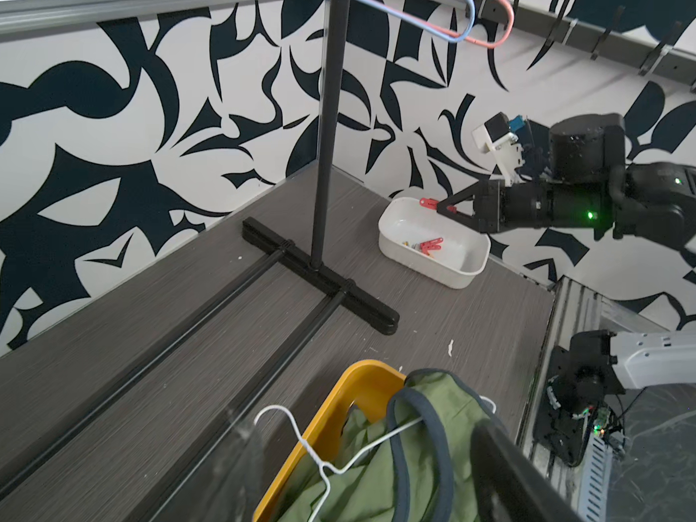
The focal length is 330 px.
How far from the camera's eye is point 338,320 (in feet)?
2.109

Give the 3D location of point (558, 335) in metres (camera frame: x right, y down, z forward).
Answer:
(0.439, 0.144, 0.684)

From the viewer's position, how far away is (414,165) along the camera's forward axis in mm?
871

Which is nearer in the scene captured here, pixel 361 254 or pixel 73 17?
pixel 73 17

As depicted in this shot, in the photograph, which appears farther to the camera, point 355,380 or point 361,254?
point 361,254

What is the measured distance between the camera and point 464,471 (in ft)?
1.161

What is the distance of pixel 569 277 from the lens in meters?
0.798

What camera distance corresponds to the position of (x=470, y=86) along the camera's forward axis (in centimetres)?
69.2

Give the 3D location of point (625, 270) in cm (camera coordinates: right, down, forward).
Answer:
(61.4, 1.9, 71.8)

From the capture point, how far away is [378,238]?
75.2cm

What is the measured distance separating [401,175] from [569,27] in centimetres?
46.1

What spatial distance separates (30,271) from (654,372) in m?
0.899

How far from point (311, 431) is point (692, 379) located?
0.495 metres

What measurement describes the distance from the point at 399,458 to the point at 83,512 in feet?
1.275

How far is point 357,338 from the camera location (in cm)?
62.4

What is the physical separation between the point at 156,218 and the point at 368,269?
431 millimetres

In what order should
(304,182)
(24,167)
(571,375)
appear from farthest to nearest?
(304,182)
(571,375)
(24,167)

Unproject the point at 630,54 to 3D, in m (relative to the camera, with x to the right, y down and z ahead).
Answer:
(0.457, -0.313, 0.512)

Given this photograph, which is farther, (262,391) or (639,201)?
(262,391)

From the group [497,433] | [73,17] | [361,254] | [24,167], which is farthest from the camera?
[361,254]

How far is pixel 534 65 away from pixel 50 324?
37.72 inches

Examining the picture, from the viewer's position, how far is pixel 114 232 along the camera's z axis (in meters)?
0.599

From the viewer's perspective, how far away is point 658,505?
0.500 metres
